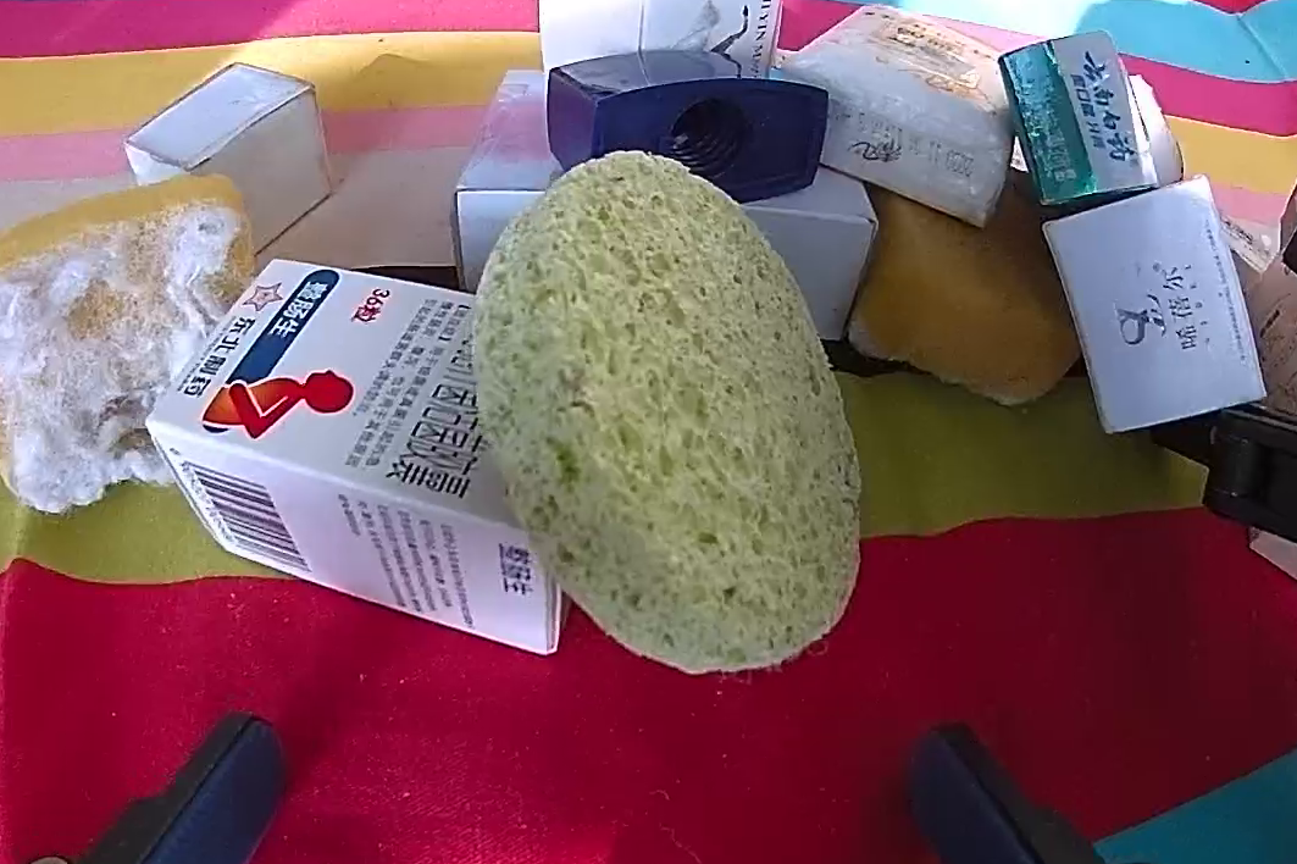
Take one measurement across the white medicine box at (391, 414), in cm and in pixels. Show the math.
Physical size ≈ 5.2 cm
Opposite edges: (333, 590), (434, 287)
Size in the image = √((434 − 333)² + (590 − 287)²) = 319 px
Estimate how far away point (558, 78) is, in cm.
12.2
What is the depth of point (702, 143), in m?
0.13
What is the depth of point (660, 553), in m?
0.08
